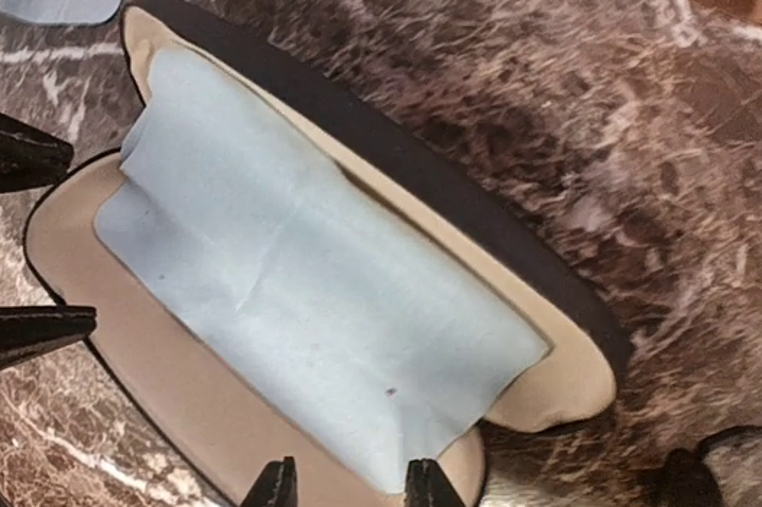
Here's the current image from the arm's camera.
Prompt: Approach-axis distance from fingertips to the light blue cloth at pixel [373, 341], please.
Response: Depth-wise, along the approach, the light blue cloth at pixel [373, 341] lies in front of the fingers by 40 millimeters.

